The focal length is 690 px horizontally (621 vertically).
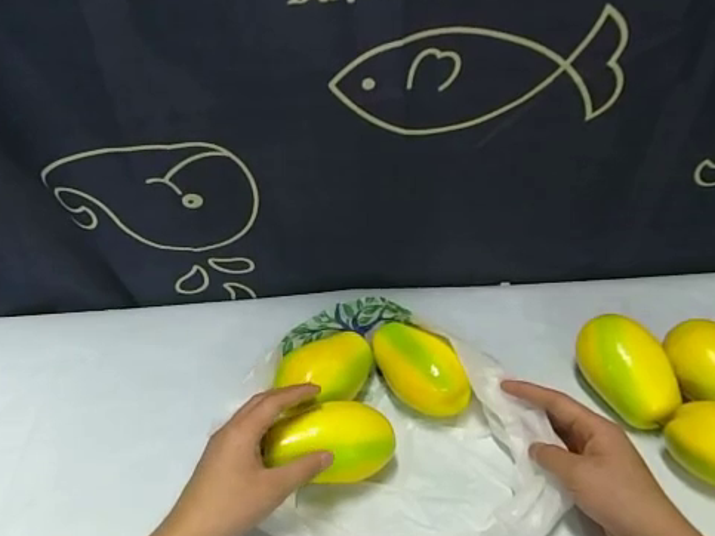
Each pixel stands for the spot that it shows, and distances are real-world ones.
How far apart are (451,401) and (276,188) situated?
26.3 cm

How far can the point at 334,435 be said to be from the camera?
555 mm

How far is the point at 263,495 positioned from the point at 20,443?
27.1cm

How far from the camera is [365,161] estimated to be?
629mm

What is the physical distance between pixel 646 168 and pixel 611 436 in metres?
0.28

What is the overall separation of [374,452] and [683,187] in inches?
15.74

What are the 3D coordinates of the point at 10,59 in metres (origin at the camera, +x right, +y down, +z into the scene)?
(-0.282, -0.189, 0.523)

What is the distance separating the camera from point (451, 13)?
520 millimetres

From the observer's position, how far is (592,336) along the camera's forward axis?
649mm

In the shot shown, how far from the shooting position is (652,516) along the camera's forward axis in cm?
49.0

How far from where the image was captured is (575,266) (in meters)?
0.79

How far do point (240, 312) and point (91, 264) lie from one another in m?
0.17

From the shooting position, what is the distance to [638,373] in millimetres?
620

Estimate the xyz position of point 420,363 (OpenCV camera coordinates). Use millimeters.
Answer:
(53, 91, 621)

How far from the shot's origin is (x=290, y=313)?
29.94 inches

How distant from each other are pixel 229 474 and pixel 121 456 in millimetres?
171

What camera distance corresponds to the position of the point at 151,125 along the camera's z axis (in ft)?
1.88

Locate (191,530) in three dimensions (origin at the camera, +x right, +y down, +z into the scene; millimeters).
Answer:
(-108, 189, 448)
